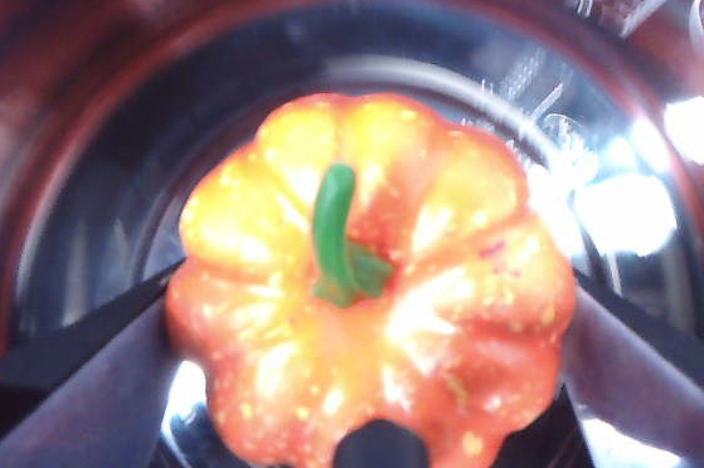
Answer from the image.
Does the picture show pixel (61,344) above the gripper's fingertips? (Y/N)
N.
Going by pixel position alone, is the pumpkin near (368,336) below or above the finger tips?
The pumpkin near (368,336) appears below the finger tips in the image.
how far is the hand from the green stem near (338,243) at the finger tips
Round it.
Something like 5 cm.
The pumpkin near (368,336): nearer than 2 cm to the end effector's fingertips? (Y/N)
N
